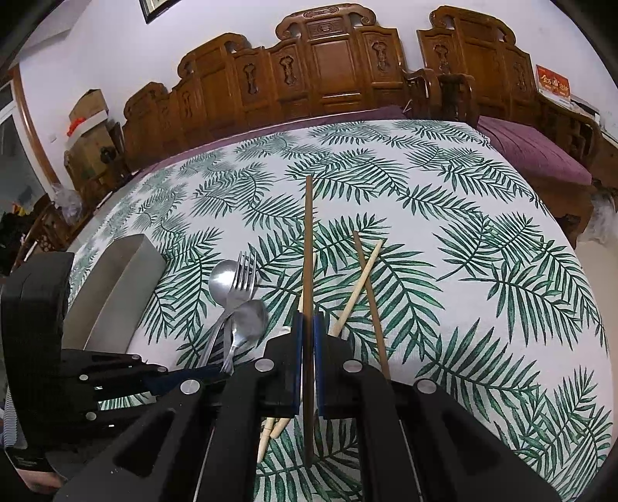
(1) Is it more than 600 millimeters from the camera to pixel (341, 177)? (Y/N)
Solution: N
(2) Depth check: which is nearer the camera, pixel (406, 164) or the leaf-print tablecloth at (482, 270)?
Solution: The leaf-print tablecloth at (482, 270) is nearer the lens.
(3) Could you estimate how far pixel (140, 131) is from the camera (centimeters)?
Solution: It's about 132.5 centimeters away.
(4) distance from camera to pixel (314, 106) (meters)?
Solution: 1.043 meters from the camera.
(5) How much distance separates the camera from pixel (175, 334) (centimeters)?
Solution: Somewhere near 21.2 centimeters.
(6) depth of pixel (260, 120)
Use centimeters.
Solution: Pixel (260, 120) sits about 114.5 centimeters away.
